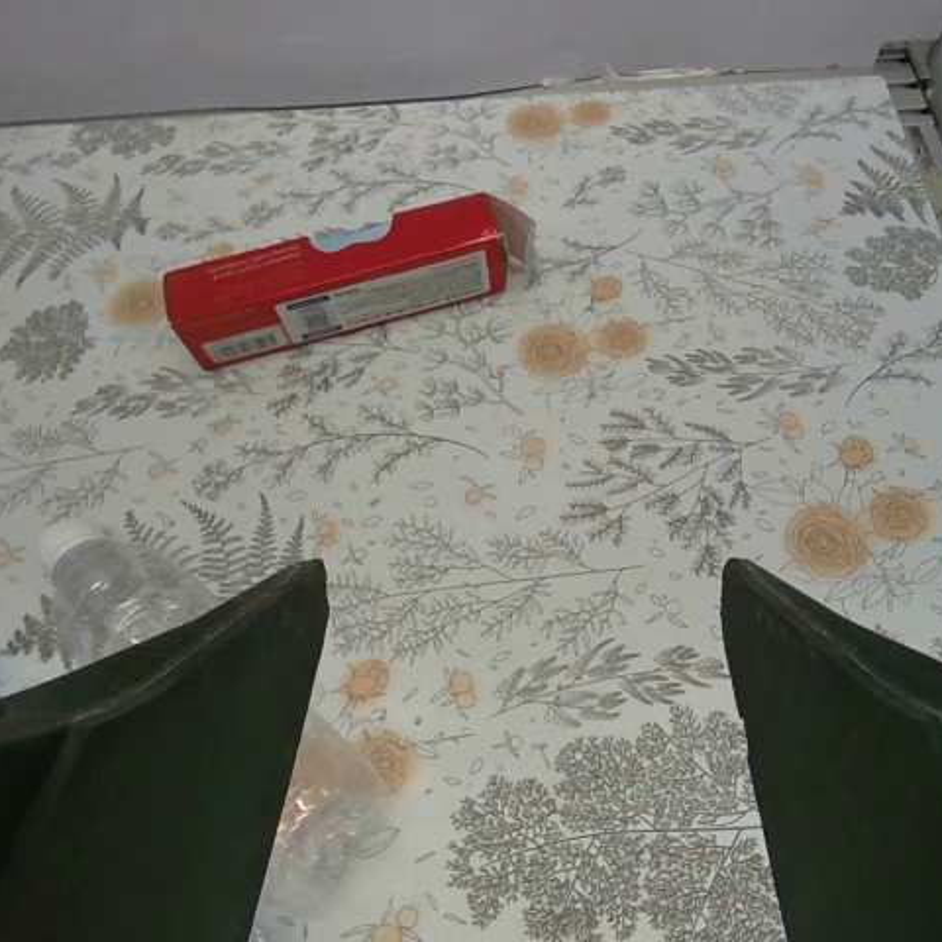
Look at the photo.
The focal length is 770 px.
**From the wrist camera's view, if the gripper slides left, is it moving toward or away from the white cap at (x=67, y=534)?**
Toward.

**Does a leftward nudge carry the white cap at (x=67, y=534) away from the centre or toward the centre of the image?**
Away from the centre.

